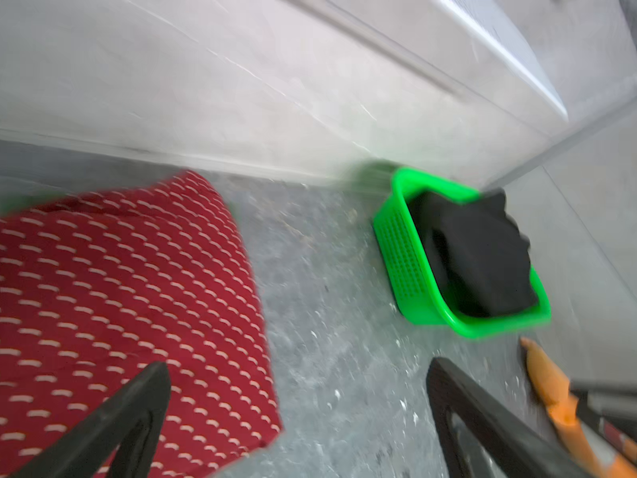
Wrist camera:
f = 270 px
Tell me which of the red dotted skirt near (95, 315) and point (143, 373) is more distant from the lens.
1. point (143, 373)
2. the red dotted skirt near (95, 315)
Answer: 2. the red dotted skirt near (95, 315)
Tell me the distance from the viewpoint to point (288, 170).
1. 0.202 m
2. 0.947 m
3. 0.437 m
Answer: 3. 0.437 m
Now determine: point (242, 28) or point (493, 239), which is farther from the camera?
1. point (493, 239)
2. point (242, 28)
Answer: 1. point (493, 239)
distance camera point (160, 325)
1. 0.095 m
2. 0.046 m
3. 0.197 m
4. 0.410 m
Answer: 3. 0.197 m
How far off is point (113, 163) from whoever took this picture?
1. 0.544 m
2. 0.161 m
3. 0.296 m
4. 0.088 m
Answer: 3. 0.296 m
